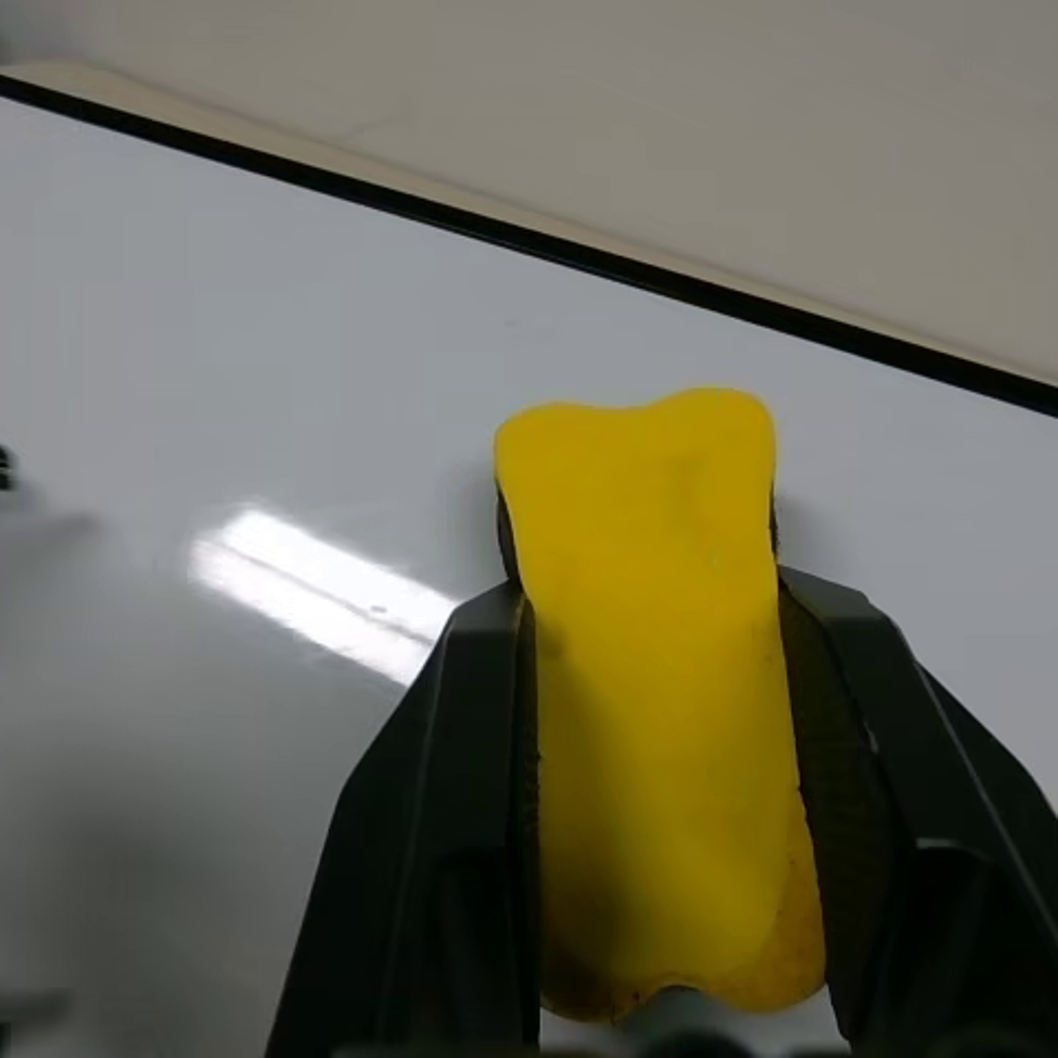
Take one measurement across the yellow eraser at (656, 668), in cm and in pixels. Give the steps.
Physical size ≈ 6.5 cm
Edges: (633, 409), (684, 984)
Size in the image = √((684 − 633)² + (984 − 409)²) = 577 px
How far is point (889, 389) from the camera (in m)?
0.130
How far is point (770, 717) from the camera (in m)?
0.091
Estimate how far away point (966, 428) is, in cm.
12.6
